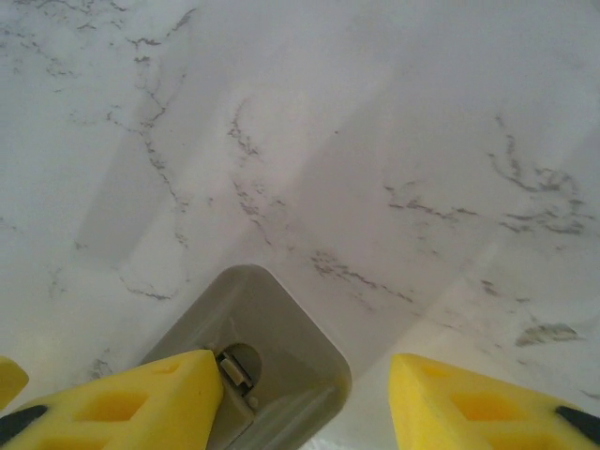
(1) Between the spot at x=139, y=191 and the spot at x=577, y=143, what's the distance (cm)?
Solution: about 13.4 centimetres
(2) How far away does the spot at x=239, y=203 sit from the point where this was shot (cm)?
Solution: about 12.0 centimetres
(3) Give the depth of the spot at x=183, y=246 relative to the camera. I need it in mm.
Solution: about 126 millimetres
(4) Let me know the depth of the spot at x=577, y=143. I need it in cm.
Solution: about 8.9 centimetres
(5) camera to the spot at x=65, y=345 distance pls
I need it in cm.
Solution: about 14.3 centimetres
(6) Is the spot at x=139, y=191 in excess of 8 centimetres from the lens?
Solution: yes
